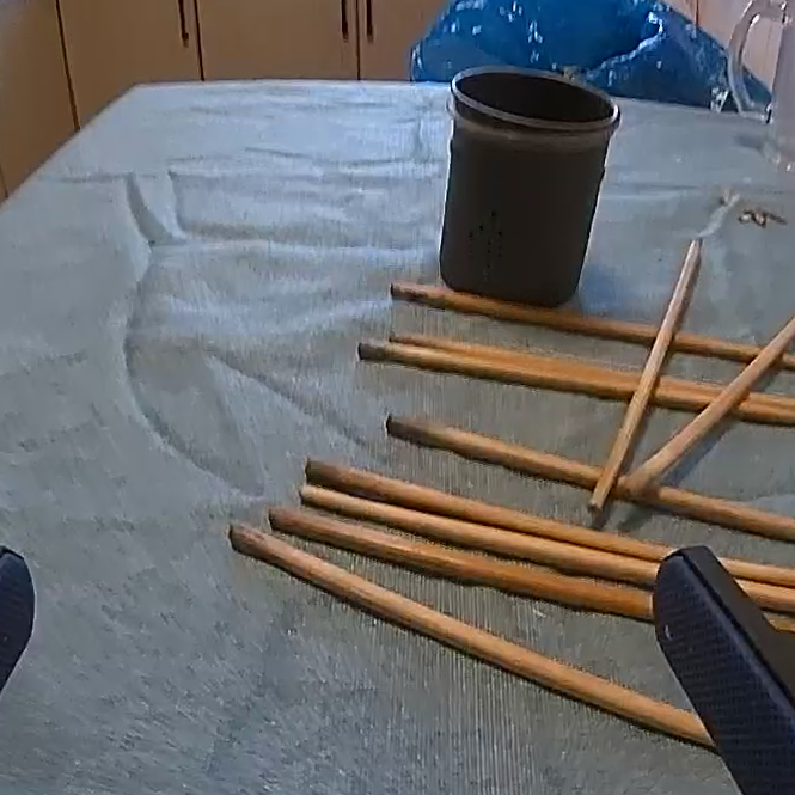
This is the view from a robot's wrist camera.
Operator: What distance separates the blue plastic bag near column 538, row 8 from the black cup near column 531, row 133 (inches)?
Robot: Somewhere around 26.3 inches.
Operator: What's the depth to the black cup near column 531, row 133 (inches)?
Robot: Looks like 11.9 inches.
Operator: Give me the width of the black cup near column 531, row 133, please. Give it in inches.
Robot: 2.8 inches, roughly.
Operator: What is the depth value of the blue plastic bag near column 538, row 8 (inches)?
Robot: 33.7 inches from the camera.
